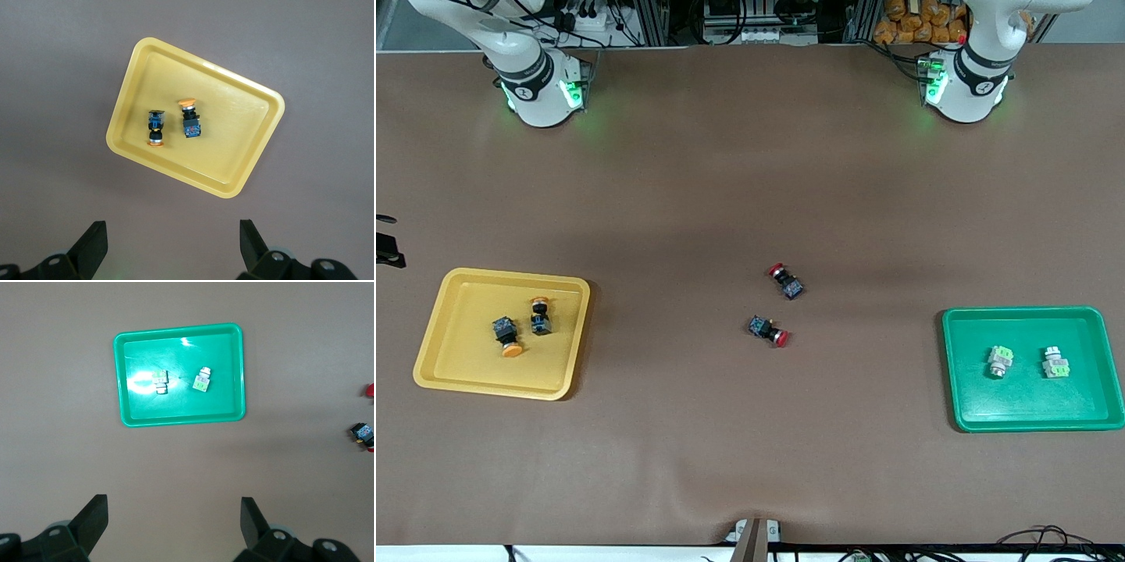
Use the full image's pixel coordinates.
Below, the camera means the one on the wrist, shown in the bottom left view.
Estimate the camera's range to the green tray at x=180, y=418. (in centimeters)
Maybe 62.8 cm.
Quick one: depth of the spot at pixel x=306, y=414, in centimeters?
62.1 cm.
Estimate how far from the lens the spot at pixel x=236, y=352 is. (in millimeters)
593 mm or so.
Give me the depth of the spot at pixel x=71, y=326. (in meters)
0.616 m from the camera.
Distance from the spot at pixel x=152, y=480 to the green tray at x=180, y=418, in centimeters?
Close to 20.3 cm.
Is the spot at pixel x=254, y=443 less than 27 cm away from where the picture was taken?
No.
